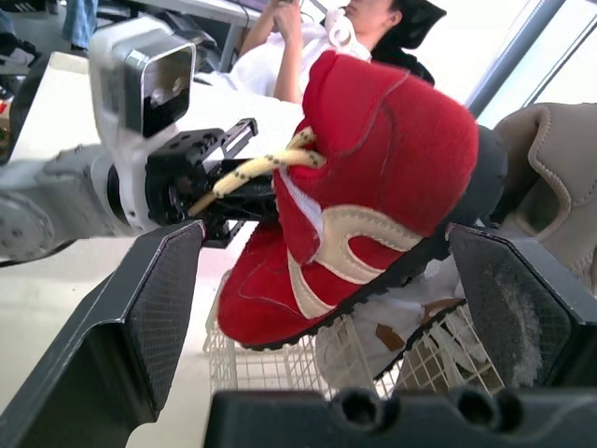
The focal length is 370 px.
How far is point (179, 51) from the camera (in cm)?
16.7
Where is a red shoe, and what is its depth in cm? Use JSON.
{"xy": [364, 206], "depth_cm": 11.3}
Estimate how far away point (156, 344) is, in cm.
6.9
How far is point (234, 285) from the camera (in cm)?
17.9
